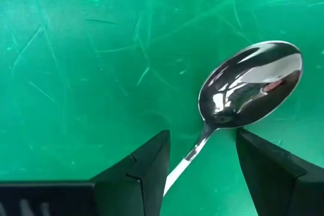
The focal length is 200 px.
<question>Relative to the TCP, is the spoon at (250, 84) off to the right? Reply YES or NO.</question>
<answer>YES</answer>
